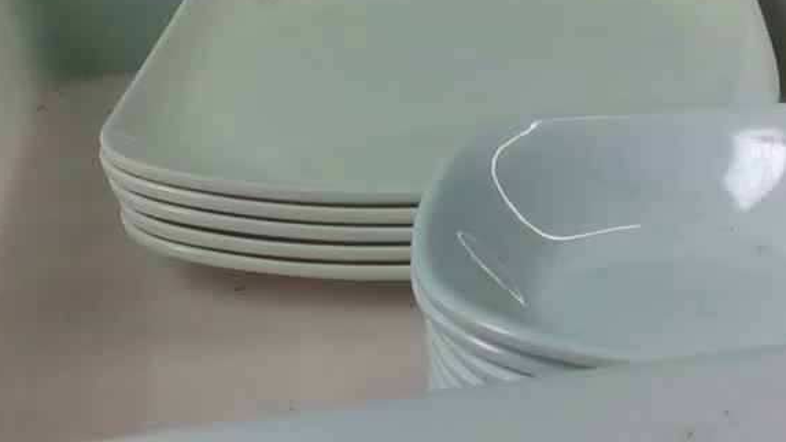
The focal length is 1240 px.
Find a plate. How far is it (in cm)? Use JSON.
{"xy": [354, 44], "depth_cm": 50.6}
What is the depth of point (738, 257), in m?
0.317
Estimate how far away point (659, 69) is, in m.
0.460
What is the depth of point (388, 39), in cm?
50.8
